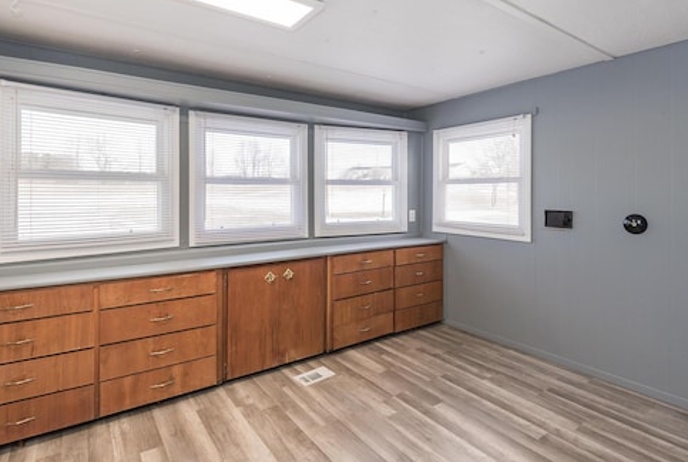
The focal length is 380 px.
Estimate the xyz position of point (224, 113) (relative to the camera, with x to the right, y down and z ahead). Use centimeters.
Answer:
(-104, -102, 319)

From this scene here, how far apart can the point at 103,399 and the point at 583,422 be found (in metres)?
3.03

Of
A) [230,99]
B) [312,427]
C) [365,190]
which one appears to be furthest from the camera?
[365,190]

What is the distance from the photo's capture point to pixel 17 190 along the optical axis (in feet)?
7.72

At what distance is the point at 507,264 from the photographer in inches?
145

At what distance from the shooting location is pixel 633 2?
209cm

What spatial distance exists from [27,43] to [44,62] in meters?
0.17

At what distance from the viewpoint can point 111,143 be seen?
2.69 meters

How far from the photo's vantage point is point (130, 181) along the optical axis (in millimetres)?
2788

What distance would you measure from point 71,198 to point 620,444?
12.5ft

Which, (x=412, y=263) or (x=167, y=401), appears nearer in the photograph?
(x=167, y=401)

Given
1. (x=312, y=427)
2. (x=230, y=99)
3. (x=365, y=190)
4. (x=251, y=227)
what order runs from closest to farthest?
(x=312, y=427)
(x=230, y=99)
(x=251, y=227)
(x=365, y=190)

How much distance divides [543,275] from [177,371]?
10.2ft

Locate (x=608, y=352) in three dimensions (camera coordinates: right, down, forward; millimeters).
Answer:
(2066, 952, 3047)

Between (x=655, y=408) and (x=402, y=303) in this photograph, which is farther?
(x=402, y=303)

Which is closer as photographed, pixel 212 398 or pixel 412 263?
pixel 212 398

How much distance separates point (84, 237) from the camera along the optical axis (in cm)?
260

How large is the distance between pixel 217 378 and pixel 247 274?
2.59ft

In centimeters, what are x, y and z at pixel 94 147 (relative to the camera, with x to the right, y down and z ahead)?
(-180, -60, 263)

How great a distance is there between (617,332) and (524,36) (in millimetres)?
2314

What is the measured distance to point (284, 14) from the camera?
2.13 metres

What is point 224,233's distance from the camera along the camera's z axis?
10.7 ft

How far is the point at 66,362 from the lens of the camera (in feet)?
7.14
